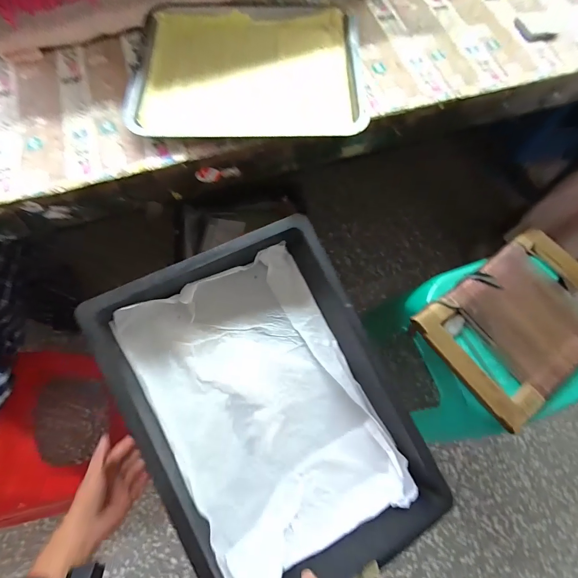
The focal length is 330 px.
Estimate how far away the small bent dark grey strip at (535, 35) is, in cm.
49.3
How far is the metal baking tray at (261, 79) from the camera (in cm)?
46.1
